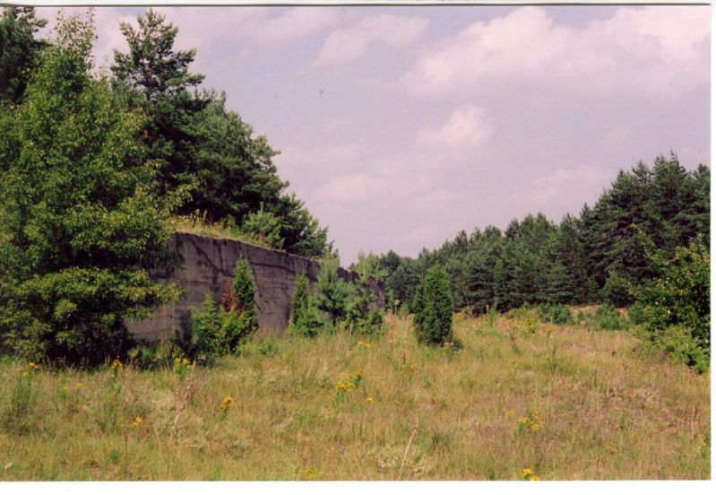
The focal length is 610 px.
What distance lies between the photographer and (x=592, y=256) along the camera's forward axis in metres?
37.2

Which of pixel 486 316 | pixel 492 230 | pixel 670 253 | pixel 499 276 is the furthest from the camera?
pixel 492 230

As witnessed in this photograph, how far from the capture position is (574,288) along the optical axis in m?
37.1

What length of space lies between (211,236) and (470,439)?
913cm

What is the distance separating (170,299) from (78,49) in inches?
174

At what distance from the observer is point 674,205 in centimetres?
3244

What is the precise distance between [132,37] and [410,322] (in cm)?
1220

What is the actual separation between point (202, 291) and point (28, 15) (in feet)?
36.6

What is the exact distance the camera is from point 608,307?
32.2 meters

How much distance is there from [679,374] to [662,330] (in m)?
1.51

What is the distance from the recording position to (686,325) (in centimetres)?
1138

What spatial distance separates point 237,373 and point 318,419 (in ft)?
7.52

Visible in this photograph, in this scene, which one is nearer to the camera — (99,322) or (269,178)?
(99,322)

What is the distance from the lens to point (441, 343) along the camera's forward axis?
12805 millimetres

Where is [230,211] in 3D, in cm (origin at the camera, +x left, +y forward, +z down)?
(446, 2136, -127)

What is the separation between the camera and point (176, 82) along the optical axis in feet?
61.3

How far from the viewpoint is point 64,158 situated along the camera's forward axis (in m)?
8.40

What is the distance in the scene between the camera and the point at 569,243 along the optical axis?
3838 cm

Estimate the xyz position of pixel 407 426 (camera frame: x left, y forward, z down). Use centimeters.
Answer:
(-57, 710, 208)

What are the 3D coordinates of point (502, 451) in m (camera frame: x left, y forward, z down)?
(-1.51, 6.39, 2.14)

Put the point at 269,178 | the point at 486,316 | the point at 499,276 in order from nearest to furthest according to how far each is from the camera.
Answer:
the point at 486,316 < the point at 269,178 < the point at 499,276

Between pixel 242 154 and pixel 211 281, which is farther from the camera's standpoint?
pixel 242 154

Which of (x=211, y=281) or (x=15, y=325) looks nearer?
(x=15, y=325)
